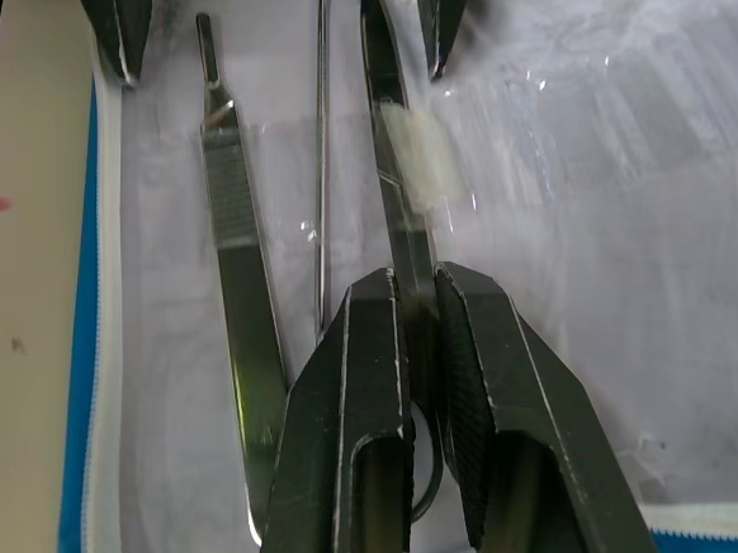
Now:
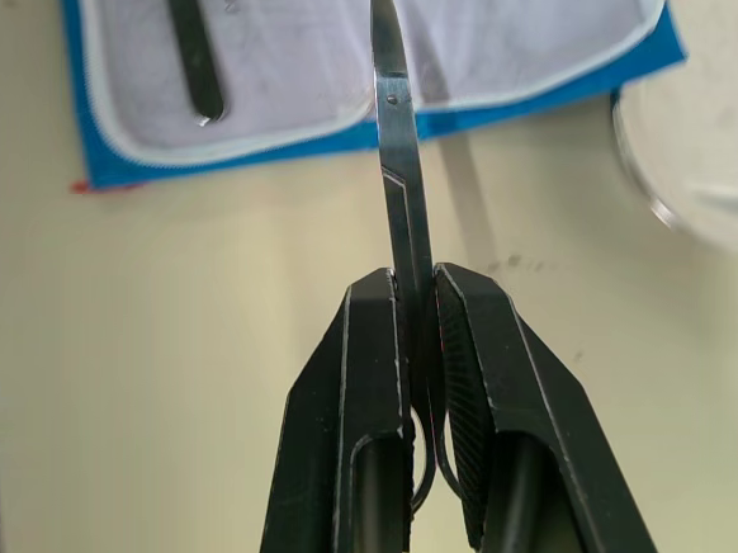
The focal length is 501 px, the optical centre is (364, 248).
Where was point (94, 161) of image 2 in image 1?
out of view
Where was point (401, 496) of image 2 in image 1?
on the gripper
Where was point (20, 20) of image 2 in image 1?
[17, 369]
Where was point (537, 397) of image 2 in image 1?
on the gripper
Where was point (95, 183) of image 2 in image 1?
out of view
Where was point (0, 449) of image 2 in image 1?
out of view
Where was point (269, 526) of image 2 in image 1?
on the gripper
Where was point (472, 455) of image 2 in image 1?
on the gripper
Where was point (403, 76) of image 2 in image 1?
moved
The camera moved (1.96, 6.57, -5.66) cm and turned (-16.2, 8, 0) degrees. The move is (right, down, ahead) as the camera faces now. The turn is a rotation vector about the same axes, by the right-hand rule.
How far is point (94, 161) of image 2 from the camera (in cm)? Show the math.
Same point in image 1: out of view, so can't triangulate
Estimated depth ≈ 14.7 cm
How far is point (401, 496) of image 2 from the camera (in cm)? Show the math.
Same point in image 1: it moves with the camera, so can't triangulate
Estimated depth ≈ 6.0 cm
